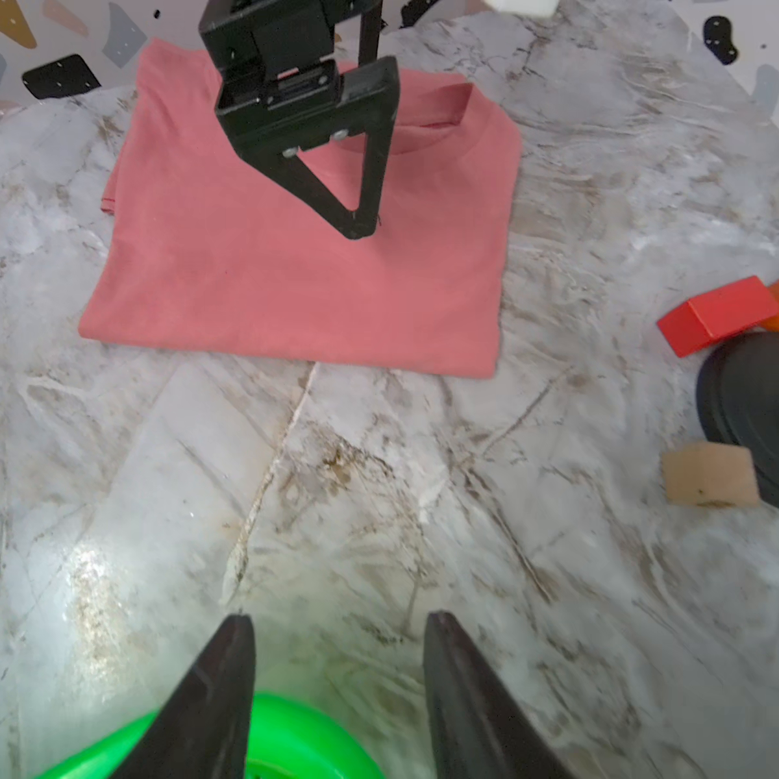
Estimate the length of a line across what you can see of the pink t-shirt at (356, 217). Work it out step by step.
Actual span ≈ 28.7 cm
Edges: (105, 188), (507, 235)
Span in the image = √((507 − 105)² + (235 − 188)²) = 405 px
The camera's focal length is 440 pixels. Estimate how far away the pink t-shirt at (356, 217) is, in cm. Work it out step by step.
Depth = focal length × actual span / span in the image = 440 × 28.7 / 405 = 31.2 cm
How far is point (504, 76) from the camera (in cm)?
38.4
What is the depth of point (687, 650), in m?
0.235
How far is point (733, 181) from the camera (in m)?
0.356
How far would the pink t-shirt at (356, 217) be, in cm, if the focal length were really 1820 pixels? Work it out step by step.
Depth = focal length × actual span / span in the image = 1820 × 28.7 / 405 = 129.0 cm
